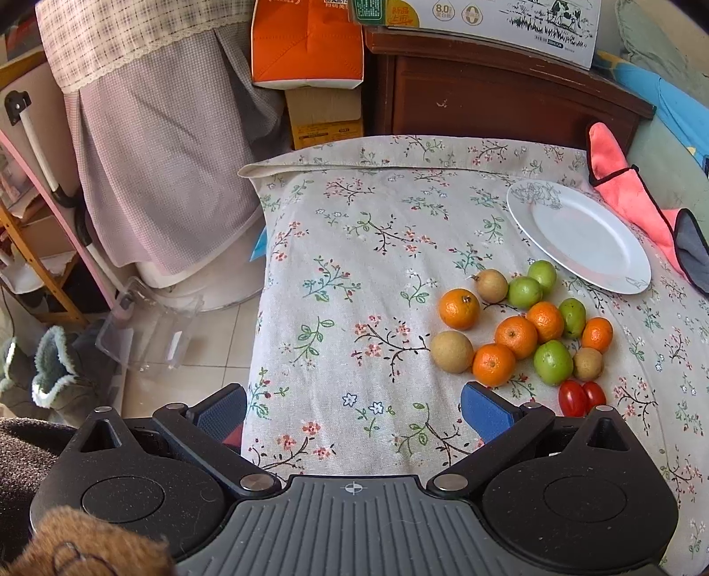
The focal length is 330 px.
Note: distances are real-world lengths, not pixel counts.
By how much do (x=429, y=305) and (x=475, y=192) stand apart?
19.3 centimetres

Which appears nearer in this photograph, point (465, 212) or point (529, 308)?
point (529, 308)

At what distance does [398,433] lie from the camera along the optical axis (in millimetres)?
195

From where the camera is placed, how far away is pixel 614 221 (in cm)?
33.3

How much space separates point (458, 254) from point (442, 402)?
0.147 meters

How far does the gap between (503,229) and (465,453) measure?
0.758ft

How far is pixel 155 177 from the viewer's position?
0.413m

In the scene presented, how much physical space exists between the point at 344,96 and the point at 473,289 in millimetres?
393

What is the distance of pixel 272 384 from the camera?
8.64 inches

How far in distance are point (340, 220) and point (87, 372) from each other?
0.546 m

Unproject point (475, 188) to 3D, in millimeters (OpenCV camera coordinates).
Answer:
(148, -144, 369)

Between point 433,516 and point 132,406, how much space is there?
0.669 m

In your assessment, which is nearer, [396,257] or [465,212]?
[396,257]

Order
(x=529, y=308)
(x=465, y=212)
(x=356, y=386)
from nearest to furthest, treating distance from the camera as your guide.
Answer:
(x=356, y=386) < (x=529, y=308) < (x=465, y=212)

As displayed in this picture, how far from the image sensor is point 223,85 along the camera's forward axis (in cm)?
36.9

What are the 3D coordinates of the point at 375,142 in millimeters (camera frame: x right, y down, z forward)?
(26, -211, 389)

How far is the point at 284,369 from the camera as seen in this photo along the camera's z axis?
0.226 metres

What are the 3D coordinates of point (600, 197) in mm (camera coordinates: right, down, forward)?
(392, -174, 400)

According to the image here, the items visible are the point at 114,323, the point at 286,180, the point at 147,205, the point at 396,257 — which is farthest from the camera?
the point at 114,323

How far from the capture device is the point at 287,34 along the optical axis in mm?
356

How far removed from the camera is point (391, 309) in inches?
10.13

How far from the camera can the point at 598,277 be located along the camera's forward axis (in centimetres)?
26.5

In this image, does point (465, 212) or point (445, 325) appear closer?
point (445, 325)
